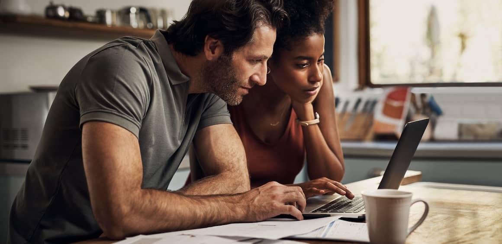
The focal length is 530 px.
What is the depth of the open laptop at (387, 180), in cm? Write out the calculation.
Edges: (304, 214), (429, 119)
Real size ≈ 39.5 cm
Apparent size = √((429 − 304)² + (214 − 119)²) = 157 px
Distance from the camera = focal length × real size ÷ apparent size = 530 × 39.5 ÷ 157 = 133.3 cm
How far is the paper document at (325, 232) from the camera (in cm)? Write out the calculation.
Edges: (290, 237), (369, 242)
Real size ≈ 15.8 cm
Apparent size = √((369 − 290)² + (242 − 237)²) = 79 px
Distance from the camera = focal length × real size ÷ apparent size = 530 × 15.8 ÷ 79 = 106.0 cm
